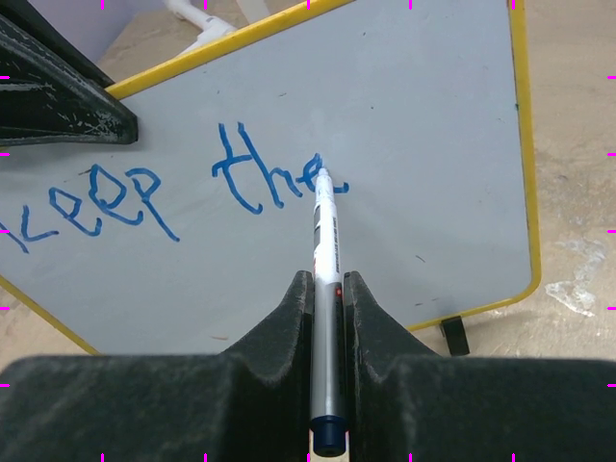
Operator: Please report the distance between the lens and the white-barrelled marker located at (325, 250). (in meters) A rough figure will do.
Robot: 0.16 metres
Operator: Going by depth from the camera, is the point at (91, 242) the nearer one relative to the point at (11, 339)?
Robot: yes
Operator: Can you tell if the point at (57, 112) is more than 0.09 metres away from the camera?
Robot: yes
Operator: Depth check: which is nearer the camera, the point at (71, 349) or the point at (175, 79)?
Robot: the point at (175, 79)
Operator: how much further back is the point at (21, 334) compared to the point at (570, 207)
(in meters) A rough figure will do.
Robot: 0.15 metres
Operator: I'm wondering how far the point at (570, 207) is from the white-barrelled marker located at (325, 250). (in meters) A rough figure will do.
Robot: 0.24 metres
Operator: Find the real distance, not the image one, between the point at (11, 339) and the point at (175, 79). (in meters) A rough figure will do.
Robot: 0.42 metres
